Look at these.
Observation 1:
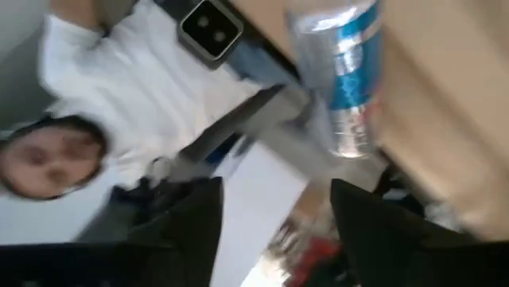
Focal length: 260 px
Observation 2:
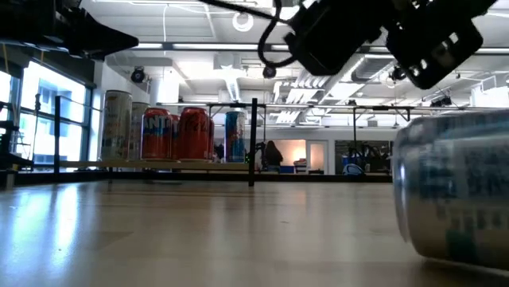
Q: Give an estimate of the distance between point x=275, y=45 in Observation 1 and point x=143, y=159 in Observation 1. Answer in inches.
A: 19.7
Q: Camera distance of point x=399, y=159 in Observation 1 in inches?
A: 10.9
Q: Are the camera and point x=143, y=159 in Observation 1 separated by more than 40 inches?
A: No
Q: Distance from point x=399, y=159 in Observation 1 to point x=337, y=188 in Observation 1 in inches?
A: 8.6
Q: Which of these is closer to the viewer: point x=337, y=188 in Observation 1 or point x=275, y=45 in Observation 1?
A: point x=337, y=188 in Observation 1
